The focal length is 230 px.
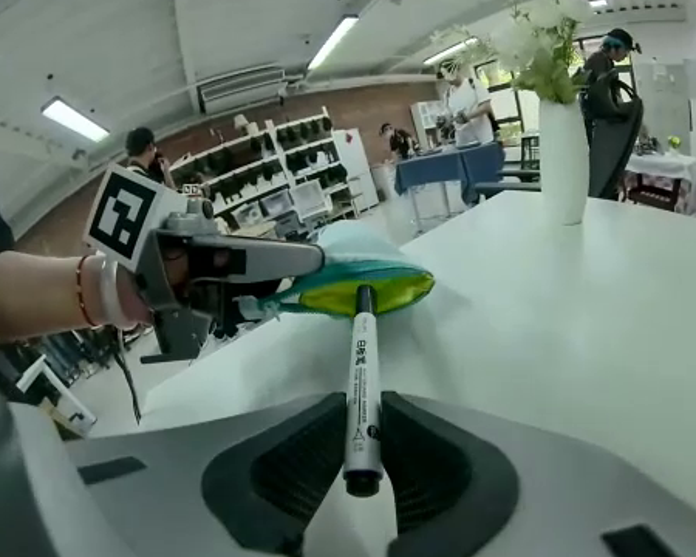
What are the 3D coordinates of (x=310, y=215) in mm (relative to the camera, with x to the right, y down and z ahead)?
(-588, -964, 3534)

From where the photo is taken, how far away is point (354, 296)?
213 millimetres

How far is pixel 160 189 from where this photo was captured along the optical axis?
0.450ft

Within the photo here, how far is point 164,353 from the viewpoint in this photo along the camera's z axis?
0.550ft

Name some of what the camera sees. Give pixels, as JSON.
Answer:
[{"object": "pen", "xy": [364, 384]}]

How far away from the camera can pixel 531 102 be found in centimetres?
330.5

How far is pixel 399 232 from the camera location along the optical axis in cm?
272.5

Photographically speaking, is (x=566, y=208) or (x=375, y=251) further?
(x=566, y=208)

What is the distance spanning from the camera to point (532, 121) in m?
3.508

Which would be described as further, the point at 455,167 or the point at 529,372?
the point at 455,167

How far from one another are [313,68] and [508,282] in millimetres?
4003

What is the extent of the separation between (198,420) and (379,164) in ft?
16.361

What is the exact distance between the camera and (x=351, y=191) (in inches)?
160.31

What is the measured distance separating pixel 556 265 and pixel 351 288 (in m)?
0.232

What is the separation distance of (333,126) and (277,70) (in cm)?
138.4

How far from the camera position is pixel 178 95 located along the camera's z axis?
8.280 ft

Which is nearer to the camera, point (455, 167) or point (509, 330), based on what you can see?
point (509, 330)

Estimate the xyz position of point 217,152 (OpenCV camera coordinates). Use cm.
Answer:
(-192.9, -183.5, 297.9)
